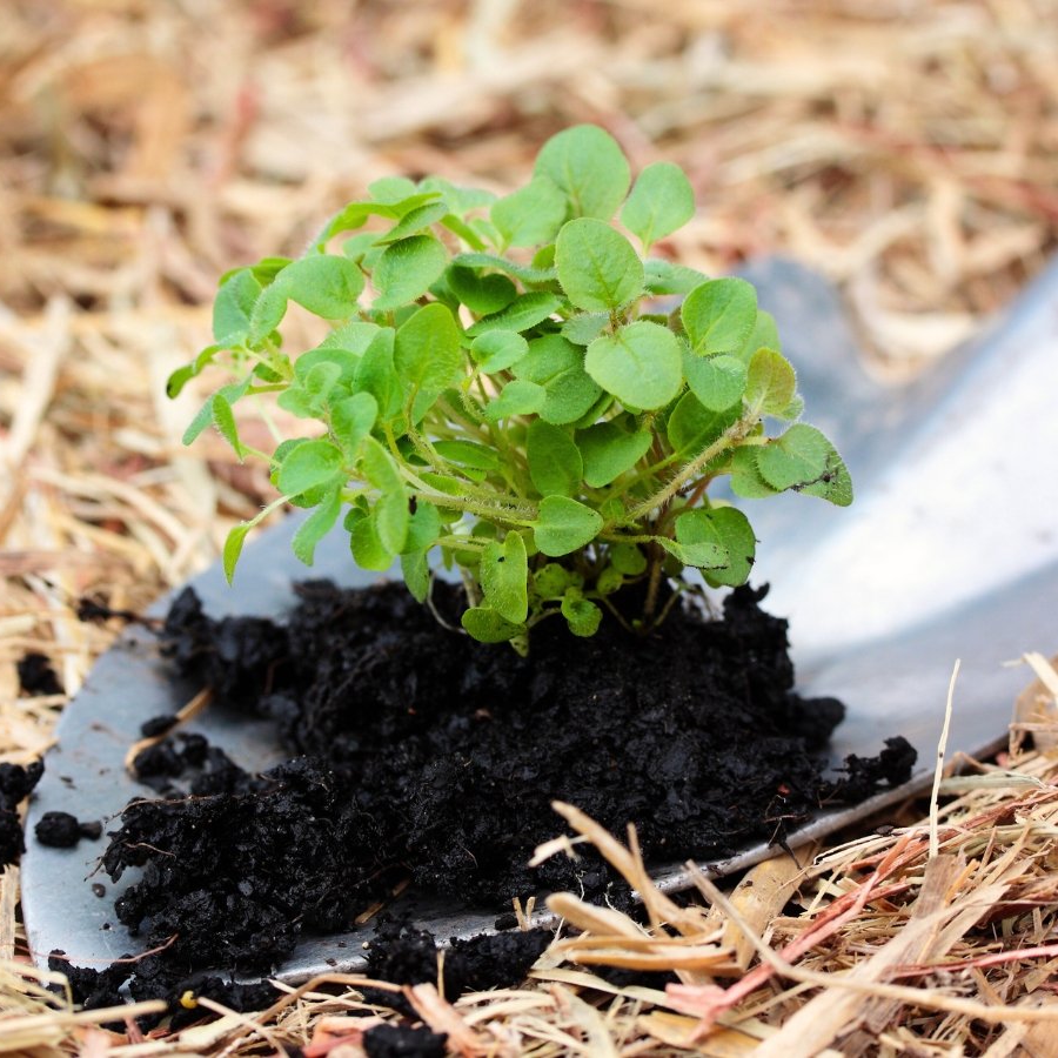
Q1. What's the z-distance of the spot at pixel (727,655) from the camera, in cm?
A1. 24.7 cm or so.

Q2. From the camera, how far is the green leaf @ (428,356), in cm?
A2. About 21.1 cm from the camera.

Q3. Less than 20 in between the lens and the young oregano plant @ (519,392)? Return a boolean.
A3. true

